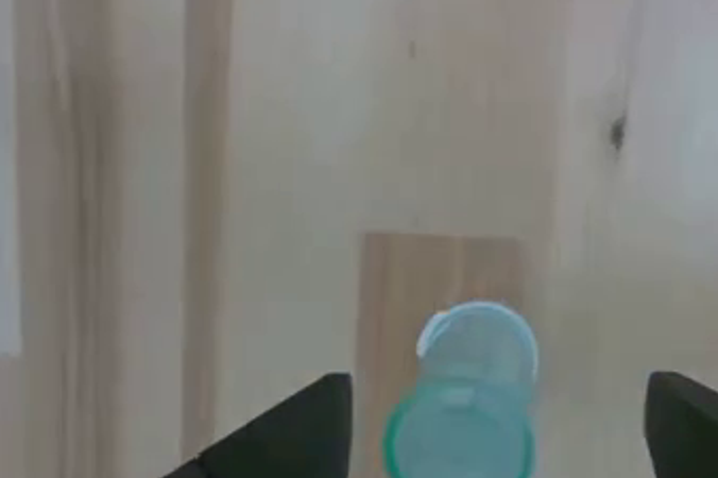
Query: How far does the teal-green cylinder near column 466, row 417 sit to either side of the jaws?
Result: Left 0.006 m.
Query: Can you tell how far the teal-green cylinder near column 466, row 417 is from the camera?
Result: 0.101 m.
